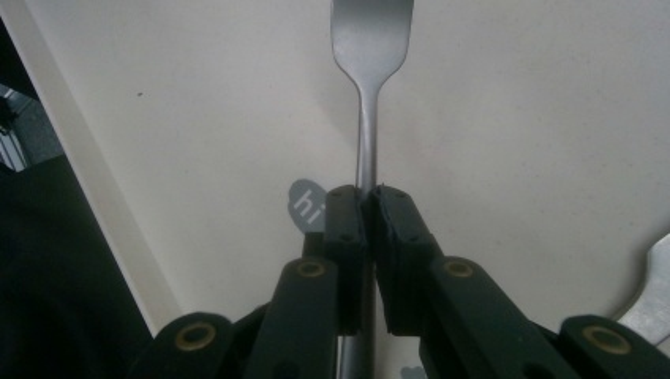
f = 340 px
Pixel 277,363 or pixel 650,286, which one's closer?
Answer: pixel 277,363
